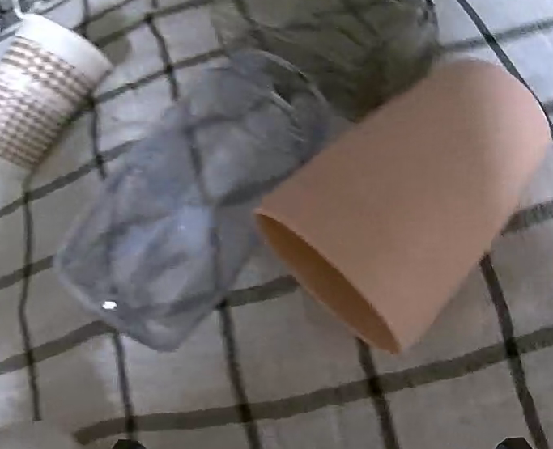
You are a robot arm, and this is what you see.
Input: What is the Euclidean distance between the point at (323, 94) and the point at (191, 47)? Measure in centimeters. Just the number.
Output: 14.1
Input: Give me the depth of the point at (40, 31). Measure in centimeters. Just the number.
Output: 26.1
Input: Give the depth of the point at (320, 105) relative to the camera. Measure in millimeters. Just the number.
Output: 202
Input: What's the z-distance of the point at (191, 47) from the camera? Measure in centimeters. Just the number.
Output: 30.6
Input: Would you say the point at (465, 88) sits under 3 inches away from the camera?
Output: no
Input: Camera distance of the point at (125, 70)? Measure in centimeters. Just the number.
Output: 31.7
